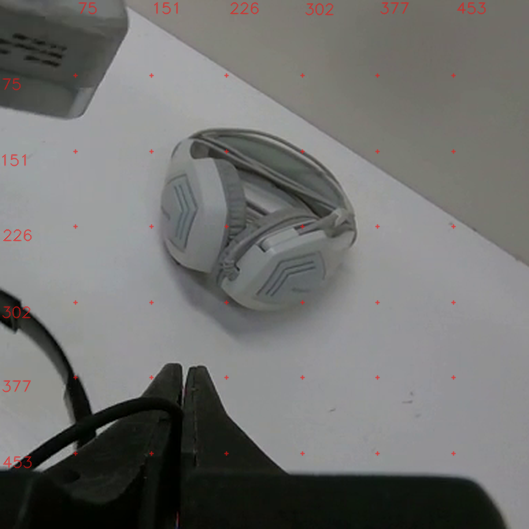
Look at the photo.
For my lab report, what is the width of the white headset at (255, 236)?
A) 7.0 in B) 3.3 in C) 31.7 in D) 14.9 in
A) 7.0 in
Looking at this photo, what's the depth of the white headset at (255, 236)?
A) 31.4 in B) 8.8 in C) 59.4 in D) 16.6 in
D) 16.6 in
